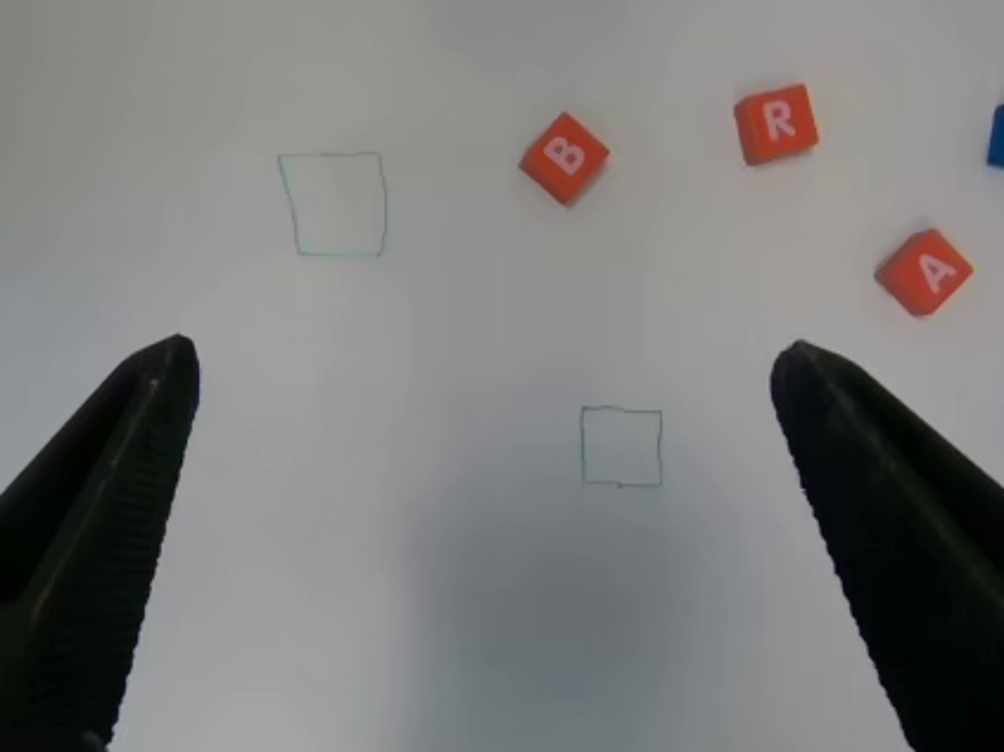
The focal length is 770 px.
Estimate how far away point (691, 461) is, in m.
0.375
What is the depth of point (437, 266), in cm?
37.2
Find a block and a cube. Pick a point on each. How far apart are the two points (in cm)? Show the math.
Block: pixel (563, 157), depth ≈ 35.7 cm
Cube: pixel (922, 273), depth ≈ 36.3 cm
Gap across the image ≈ 18.1 cm
Depth gap = 36.3 - 35.7 = 0.6 cm
Straight-line distance = sqrt(gap across the image^2 + depth gap^2) = sqrt(18.1^2 + 0.6^2) = 18.1 cm
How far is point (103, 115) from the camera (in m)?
0.368
